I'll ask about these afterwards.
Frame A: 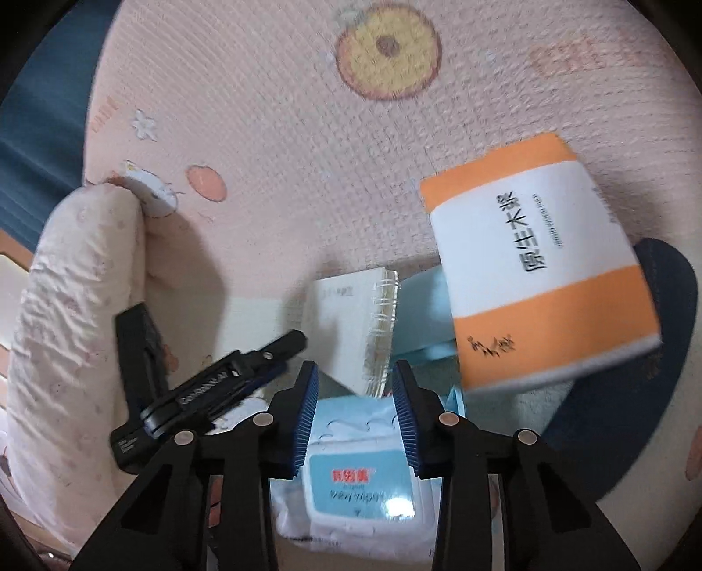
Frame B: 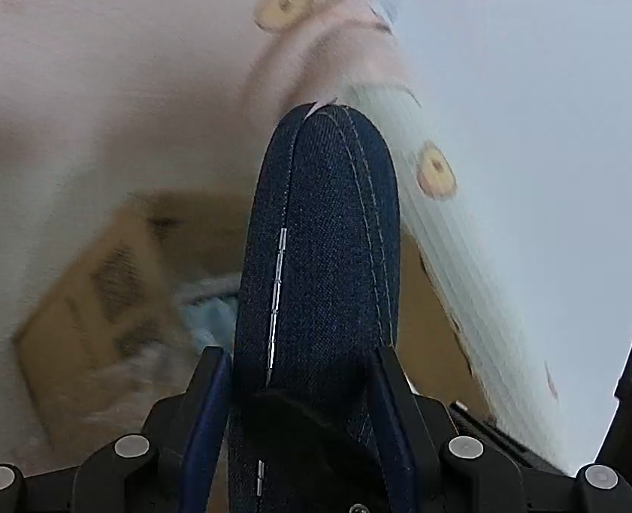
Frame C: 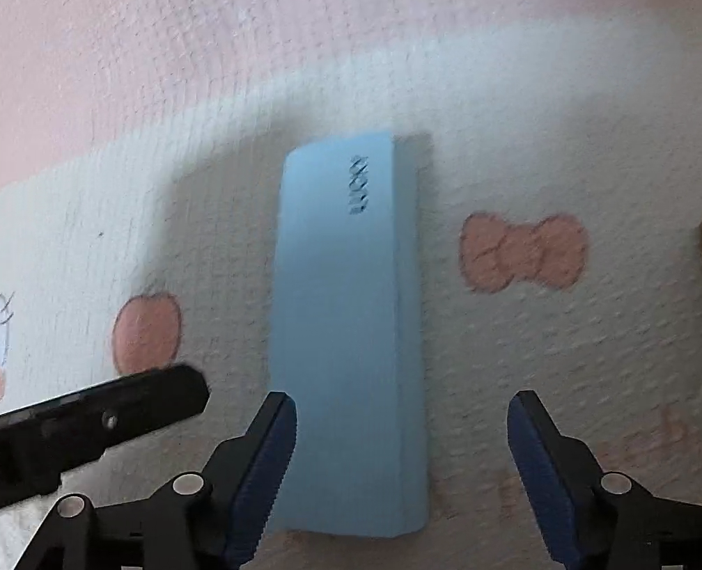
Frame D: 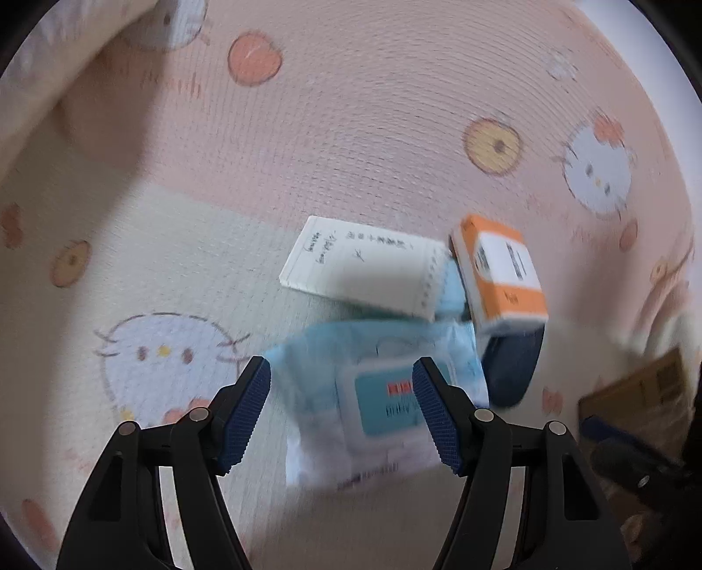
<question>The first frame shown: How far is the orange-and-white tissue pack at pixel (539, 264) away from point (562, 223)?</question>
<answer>About 0.9 in</answer>
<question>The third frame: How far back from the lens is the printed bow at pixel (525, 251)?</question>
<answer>About 6.8 in</answer>
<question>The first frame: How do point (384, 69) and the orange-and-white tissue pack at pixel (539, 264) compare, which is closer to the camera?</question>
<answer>The orange-and-white tissue pack at pixel (539, 264)</answer>
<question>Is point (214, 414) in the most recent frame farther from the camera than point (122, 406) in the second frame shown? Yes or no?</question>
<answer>No</answer>
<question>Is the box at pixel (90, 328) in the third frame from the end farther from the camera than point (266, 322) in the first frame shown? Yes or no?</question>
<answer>No</answer>
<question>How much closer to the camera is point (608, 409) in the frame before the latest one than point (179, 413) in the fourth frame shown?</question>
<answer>1.8 in</answer>
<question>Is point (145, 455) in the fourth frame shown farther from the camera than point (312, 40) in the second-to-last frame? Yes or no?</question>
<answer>No</answer>
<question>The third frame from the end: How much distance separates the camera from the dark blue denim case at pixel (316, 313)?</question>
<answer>About 4.8 in</answer>
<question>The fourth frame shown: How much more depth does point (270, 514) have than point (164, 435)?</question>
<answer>About 4.0 in</answer>
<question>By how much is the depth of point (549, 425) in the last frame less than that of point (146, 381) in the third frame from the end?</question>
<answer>4.9 in</answer>
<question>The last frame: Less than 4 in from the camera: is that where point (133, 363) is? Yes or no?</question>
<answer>No</answer>
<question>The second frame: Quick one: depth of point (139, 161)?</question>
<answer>About 17.1 in</answer>
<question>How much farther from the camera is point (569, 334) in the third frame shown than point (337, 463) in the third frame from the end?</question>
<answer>2.0 in</answer>
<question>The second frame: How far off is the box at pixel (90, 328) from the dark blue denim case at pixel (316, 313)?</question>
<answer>About 5.8 in</answer>
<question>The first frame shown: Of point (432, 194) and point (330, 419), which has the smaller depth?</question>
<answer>Point (432, 194)</answer>
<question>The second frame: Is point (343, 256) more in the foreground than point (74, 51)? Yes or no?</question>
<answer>Yes</answer>
